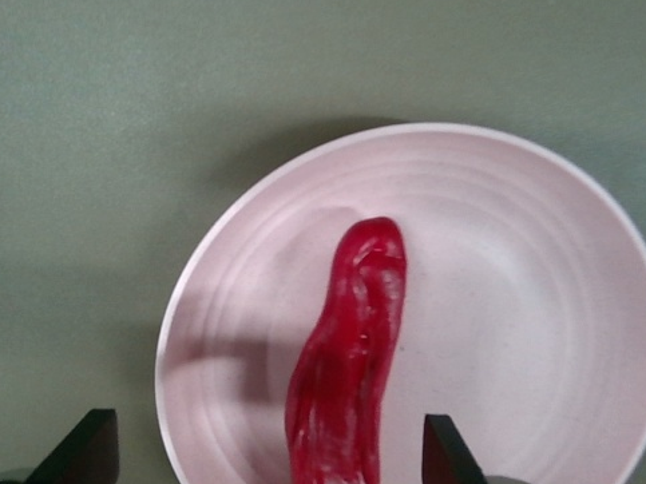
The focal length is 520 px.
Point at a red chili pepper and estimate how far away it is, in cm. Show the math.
Pixel: (340, 376)
Opposite edges: (289, 386), (382, 393)
Apparent span = √((382 - 289)² + (393 - 386)²) = 93 px
Physical span ≈ 3.4 cm
Distance = focal length × physical span / apparent span = 520 × 3.4 / 93 = 19.0 cm
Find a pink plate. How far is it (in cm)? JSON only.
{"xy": [532, 341], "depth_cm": 21.8}
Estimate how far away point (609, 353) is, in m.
0.21
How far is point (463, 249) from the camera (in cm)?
20.9
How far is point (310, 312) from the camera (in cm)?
21.2
